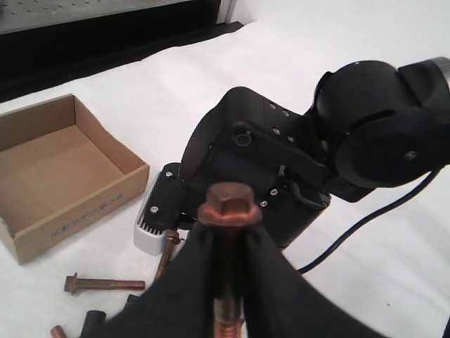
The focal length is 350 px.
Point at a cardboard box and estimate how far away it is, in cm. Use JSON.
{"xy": [85, 211], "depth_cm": 37.1}
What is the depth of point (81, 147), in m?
0.450
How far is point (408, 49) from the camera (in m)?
0.615
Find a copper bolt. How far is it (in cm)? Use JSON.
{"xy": [230, 205], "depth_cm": 10.2}
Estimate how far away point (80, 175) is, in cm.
40.6
